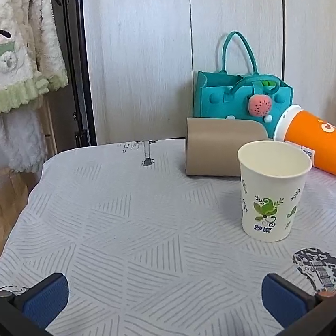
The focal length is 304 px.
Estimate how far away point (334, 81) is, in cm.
101.9
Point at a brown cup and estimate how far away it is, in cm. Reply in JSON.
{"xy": [218, 151], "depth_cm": 35.7}
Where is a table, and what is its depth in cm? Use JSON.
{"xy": [142, 230], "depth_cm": 30.1}
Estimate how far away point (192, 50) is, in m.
0.89
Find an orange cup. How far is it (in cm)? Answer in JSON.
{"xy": [323, 147], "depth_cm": 37.7}
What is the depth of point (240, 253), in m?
0.27
